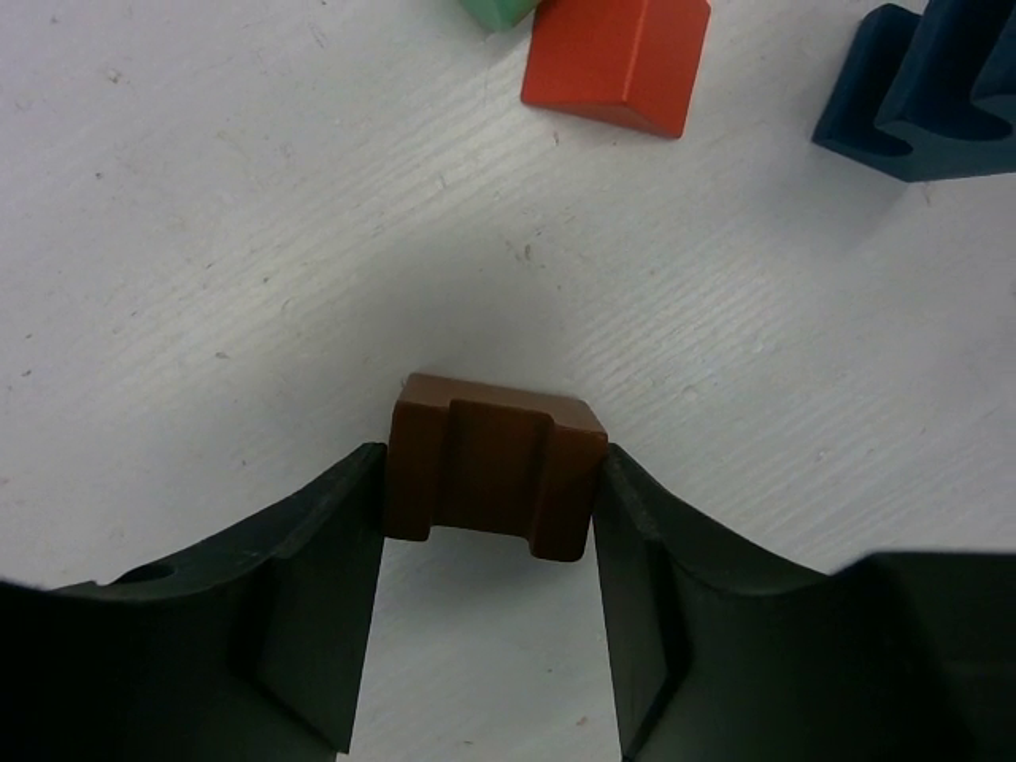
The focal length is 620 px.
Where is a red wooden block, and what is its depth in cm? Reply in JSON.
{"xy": [621, 64], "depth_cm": 12.9}
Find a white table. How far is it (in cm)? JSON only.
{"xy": [240, 240], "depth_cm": 14.7}
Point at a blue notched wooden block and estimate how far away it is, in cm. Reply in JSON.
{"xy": [929, 89], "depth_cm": 11.3}
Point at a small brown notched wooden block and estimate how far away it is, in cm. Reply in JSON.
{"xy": [497, 457], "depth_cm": 14.0}
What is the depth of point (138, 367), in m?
0.151
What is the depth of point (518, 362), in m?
0.164
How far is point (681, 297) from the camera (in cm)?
16.5
